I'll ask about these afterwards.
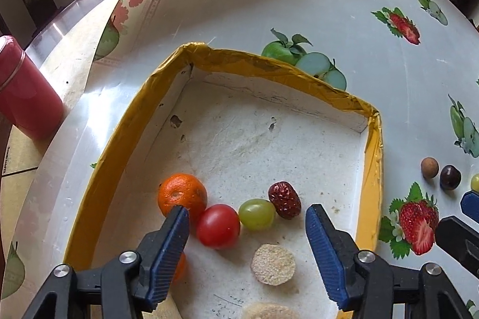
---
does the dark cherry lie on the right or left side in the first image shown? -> right
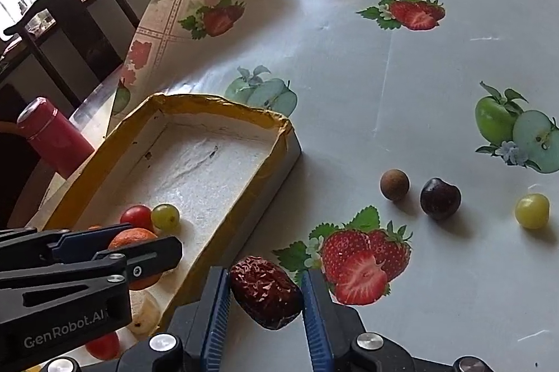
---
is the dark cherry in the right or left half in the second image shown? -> right
